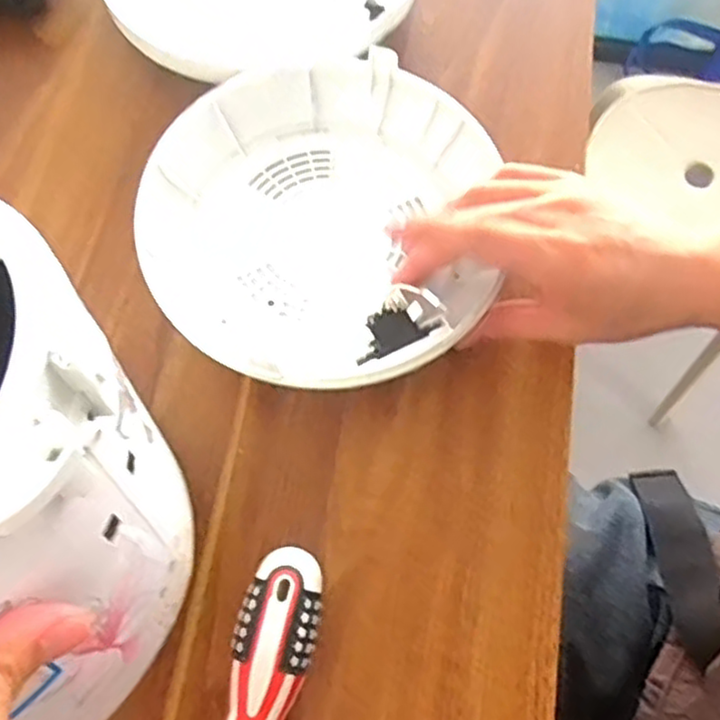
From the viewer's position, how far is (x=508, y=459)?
1.214 feet

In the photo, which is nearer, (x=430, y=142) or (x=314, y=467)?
(x=314, y=467)

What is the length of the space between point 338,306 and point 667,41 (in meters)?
1.335

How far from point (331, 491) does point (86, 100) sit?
30.9 centimetres

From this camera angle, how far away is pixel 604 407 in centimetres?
111.7

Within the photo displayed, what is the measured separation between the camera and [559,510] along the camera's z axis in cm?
35.9

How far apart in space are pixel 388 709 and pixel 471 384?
0.167 meters

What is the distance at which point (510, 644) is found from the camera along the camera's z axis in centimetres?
33.6

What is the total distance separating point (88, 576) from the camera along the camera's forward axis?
0.770 feet

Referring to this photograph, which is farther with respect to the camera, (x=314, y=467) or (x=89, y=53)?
(x=89, y=53)

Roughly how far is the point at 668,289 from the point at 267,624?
0.245 metres

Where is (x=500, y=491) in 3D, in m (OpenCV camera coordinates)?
(0.072, 0.068, 0.362)

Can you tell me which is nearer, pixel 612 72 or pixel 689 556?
pixel 689 556

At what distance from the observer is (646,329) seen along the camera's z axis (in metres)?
0.363

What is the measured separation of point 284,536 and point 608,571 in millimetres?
207

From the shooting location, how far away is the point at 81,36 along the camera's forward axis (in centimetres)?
47.9

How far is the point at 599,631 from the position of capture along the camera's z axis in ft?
1.362

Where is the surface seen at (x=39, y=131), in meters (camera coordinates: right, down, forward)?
(-0.209, -0.149, 0.458)

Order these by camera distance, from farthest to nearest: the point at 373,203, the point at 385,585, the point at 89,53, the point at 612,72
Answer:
the point at 612,72
the point at 89,53
the point at 373,203
the point at 385,585

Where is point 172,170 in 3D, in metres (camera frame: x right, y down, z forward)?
(-0.110, -0.112, 0.412)

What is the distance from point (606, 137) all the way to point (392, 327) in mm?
562

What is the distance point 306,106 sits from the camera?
0.439m

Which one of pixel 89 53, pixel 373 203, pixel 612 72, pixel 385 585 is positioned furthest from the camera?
pixel 612 72
